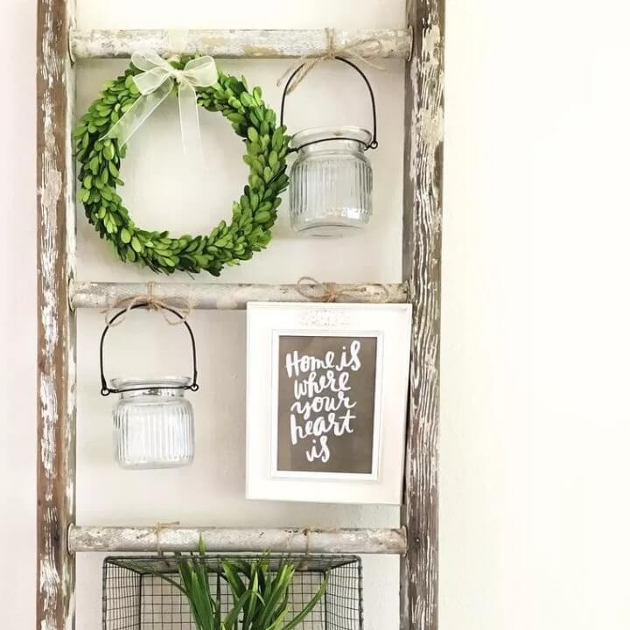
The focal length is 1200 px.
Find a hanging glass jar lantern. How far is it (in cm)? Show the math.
Location: (330, 172)
Opposite edges: (327, 235), (335, 55)
Apparent span = sqrt((335 - 327)^2 + (235 - 55)^2) = 180 px
Real span ≈ 21.9 cm
Depth = focal length * real span / apparent span = 1200 * 21.9 / 180 = 146.0 cm
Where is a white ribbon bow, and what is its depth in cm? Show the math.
Location: (159, 92)
Opposite edges: (108, 136), (213, 59)
Apparent span = sqrt((213 - 108)^2 + (136 - 59)^2) = 130 px
Real span ≈ 15.9 cm
Depth = focal length * real span / apparent span = 1200 * 15.9 / 130 = 146.8 cm
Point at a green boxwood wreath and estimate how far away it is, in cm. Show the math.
Location: (186, 245)
Opposite edges: (80, 176), (285, 182)
Apparent span = sqrt((285 - 80)^2 + (182 - 176)^2) = 205 px
Real span ≈ 25.3 cm
Depth = focal length * real span / apparent span = 1200 * 25.3 / 205 = 148.1 cm
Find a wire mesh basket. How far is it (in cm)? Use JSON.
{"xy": [171, 626], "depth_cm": 157.4}
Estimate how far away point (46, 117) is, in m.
1.439
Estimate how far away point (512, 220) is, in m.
1.561
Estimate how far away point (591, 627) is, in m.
1.582
